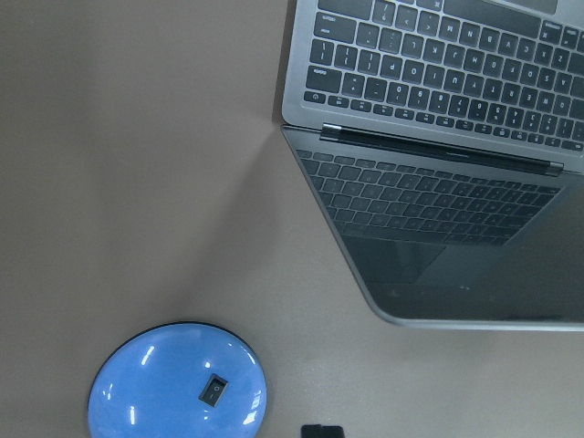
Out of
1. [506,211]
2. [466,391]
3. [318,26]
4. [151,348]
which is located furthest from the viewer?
[466,391]

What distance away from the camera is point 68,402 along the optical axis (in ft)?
1.098

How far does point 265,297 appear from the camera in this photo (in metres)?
0.356

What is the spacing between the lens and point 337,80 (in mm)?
321

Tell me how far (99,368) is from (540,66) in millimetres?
444

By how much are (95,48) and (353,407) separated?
1.214ft

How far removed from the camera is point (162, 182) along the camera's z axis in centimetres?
31.4

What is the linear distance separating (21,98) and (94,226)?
97 mm

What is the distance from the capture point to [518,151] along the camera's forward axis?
0.377 meters

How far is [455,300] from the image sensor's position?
15.9cm

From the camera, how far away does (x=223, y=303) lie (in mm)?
348

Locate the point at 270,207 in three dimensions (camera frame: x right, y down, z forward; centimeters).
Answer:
(-1.7, -1.1, 33.9)

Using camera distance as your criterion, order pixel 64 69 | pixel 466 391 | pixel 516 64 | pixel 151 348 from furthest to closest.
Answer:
pixel 466 391
pixel 516 64
pixel 151 348
pixel 64 69

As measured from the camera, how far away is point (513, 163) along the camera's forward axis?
1.222 ft

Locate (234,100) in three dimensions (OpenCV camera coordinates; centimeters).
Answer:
(-4.3, -8.9, 31.3)

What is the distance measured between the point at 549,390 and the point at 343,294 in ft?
0.925

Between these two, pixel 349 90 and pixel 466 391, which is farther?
pixel 466 391

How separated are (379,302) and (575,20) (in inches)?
14.35

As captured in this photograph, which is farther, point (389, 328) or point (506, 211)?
point (389, 328)

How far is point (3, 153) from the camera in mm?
285

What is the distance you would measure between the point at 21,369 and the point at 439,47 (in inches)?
16.08

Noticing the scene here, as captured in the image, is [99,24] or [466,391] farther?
[466,391]

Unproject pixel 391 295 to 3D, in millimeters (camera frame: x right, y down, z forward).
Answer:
(35, 27, 152)
